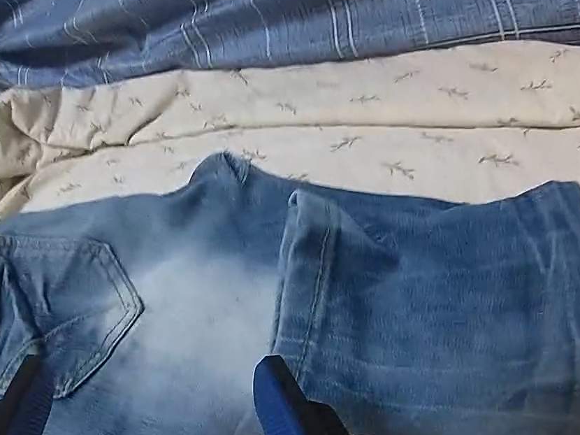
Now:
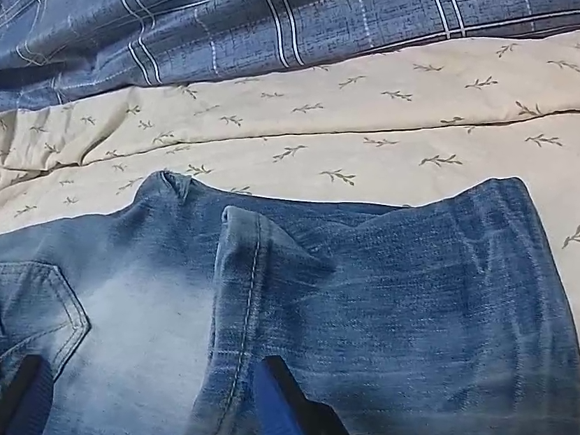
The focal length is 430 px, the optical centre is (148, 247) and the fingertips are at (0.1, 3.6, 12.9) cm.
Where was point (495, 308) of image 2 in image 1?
[555, 309]
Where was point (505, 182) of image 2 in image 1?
[565, 185]
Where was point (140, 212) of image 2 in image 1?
[197, 194]
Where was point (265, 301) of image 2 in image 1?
[332, 289]
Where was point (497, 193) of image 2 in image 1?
[558, 195]
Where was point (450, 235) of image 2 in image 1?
[514, 233]
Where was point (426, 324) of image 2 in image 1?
[488, 321]
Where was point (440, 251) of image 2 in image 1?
[505, 249]
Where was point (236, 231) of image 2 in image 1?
[307, 215]
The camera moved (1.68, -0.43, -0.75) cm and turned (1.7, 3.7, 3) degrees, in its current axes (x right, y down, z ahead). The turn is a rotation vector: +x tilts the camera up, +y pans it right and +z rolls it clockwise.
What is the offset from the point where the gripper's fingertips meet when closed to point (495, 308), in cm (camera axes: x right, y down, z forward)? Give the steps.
Same point in image 1: (555, 309)
Lens distortion: too large to triangulate
Estimated depth ≈ 12.7 cm
Right of the camera ≈ 13.7 cm
Down from the camera ≈ 2.4 cm
From the fingertips = (right, down, depth) - fingertips = (13.7, 2.4, 12.7) - (0.1, 3.6, 12.9) = (13.6, -1.2, -0.2) cm
Between the fingers? no
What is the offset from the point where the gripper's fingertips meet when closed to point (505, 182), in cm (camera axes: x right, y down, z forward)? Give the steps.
Same point in image 1: (565, 185)
Lens distortion: too large to triangulate
Estimated depth ≈ 14.4 cm
Right of the camera ≈ 16.3 cm
Down from the camera ≈ -3.0 cm
From the fingertips = (right, down, depth) - fingertips = (16.3, -3.0, 14.4) - (0.1, 3.6, 12.9) = (16.2, -6.6, 1.5) cm
Between the fingers? no
